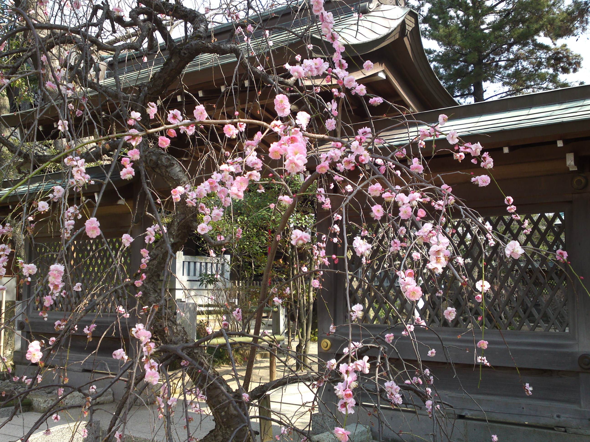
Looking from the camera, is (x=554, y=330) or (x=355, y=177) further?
(x=355, y=177)

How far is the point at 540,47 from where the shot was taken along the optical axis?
12375 millimetres

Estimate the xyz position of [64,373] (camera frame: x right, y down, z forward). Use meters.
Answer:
(-1.27, 0.84, 2.42)

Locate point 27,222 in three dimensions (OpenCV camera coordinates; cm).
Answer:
(-161, 1, 265)

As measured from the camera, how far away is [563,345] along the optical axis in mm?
3201

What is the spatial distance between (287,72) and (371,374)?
265 cm

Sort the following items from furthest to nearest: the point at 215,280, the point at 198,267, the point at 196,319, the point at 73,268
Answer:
the point at 198,267, the point at 196,319, the point at 215,280, the point at 73,268

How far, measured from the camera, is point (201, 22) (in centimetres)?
299

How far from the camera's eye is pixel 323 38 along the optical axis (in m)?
3.38

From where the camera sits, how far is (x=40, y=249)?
5887 millimetres

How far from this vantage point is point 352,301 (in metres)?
4.06

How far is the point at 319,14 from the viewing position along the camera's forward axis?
6.95 ft

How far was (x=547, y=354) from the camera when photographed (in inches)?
127

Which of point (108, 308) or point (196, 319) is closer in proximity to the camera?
point (108, 308)

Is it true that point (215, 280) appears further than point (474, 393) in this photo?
Yes

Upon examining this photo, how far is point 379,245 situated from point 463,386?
1487 millimetres

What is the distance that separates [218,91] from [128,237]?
2.05 m

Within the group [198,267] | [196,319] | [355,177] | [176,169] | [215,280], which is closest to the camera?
[176,169]

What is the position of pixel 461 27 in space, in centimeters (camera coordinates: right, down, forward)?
(491, -570, 1295)

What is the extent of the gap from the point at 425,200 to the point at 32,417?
15.3 feet

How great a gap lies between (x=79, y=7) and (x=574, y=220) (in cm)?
379

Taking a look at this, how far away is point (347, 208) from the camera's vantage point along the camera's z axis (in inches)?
154

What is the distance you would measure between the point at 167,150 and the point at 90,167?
1.18m
